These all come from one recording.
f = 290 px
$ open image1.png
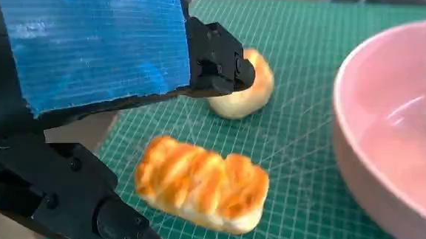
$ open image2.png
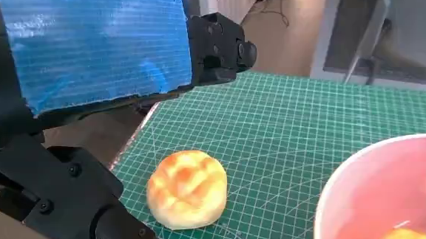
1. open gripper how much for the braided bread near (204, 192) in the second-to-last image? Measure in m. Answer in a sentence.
A gripper closing on the braided bread near (204, 192) in the second-to-last image needs an opening of about 0.059 meters.
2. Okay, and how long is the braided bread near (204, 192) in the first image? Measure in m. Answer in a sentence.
At full length, the braided bread near (204, 192) in the first image measures close to 0.105 meters.
